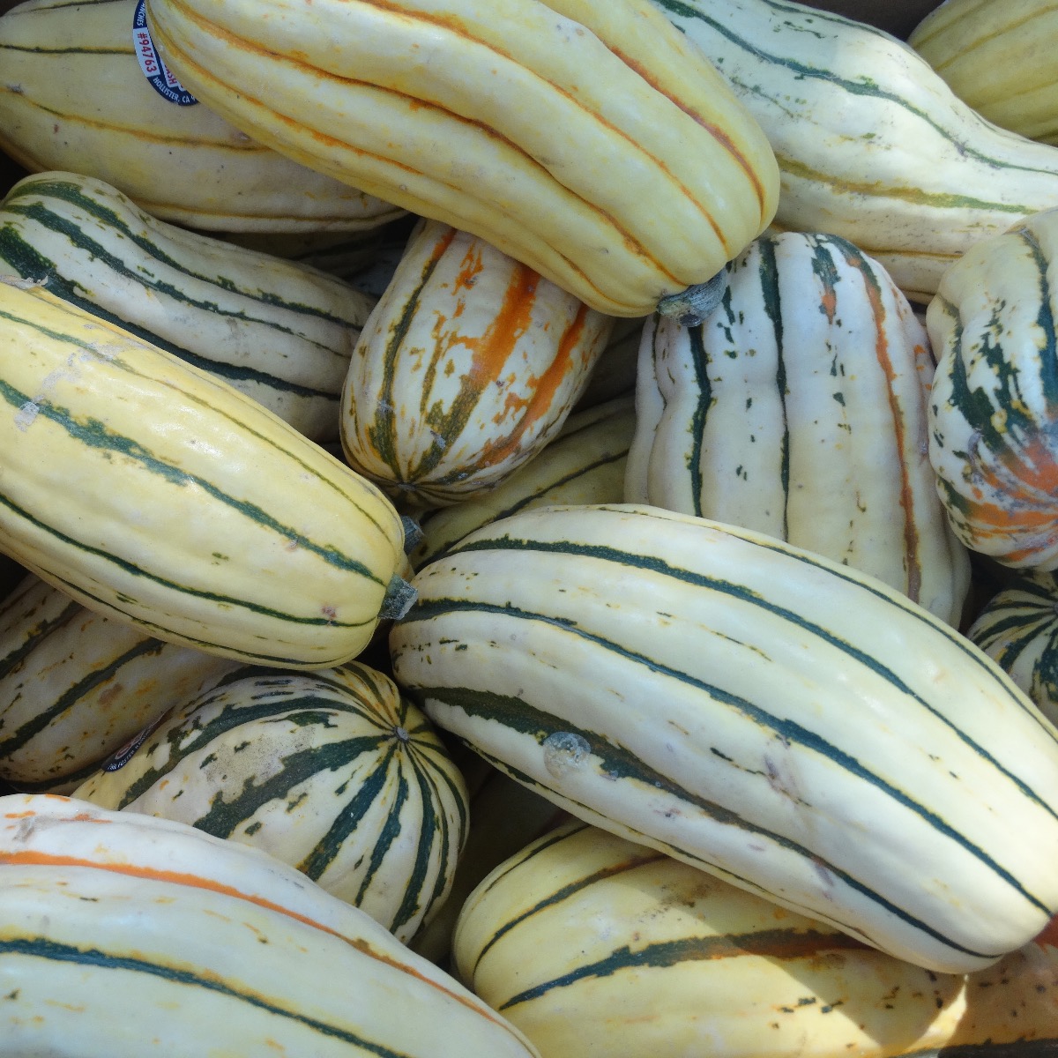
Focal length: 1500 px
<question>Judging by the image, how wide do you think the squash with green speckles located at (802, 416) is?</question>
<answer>About 9.5 centimetres</answer>
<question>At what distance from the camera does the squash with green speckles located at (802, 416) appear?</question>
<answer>About 45.6 centimetres</answer>
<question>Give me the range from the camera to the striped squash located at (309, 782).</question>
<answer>About 41.2 centimetres</answer>
